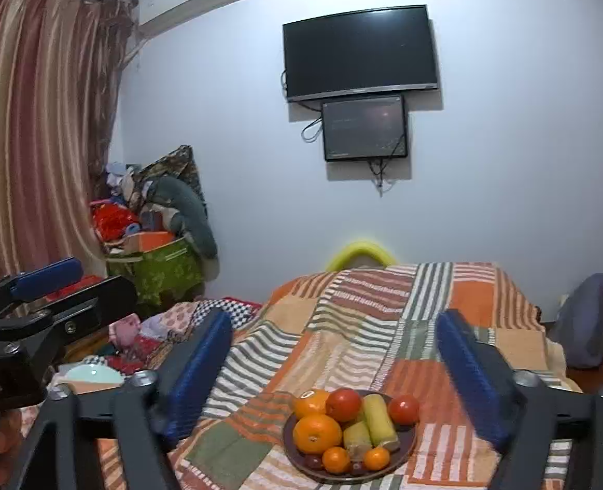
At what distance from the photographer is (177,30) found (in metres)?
1.612

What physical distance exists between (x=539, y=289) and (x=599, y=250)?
409mm

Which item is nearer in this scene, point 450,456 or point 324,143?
point 450,456

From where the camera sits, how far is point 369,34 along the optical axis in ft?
3.984

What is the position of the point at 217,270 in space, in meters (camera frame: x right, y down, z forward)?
(-0.516, 0.160, 1.920)

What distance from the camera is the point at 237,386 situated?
54.4cm

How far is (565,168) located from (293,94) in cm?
137.2

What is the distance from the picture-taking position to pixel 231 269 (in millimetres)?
1878

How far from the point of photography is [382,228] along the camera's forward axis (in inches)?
59.41

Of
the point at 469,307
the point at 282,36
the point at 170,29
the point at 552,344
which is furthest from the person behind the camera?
the point at 170,29

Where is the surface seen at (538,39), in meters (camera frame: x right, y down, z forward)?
(1.099, -0.976, 0.968)

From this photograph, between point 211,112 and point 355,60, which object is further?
point 211,112

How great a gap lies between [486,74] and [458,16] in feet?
1.066

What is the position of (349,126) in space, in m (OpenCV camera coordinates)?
(0.209, -0.530, 1.356)

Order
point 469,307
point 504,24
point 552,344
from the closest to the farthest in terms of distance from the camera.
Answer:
point 552,344, point 469,307, point 504,24

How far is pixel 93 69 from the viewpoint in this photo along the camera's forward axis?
152.4 centimetres

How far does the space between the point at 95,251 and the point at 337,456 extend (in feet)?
5.771

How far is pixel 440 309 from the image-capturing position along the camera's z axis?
0.680 metres

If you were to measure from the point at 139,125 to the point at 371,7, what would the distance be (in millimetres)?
1621

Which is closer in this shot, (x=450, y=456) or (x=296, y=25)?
(x=450, y=456)

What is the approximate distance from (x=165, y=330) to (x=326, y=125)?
1105 millimetres

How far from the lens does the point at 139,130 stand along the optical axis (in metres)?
1.888

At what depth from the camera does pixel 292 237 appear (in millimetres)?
1686
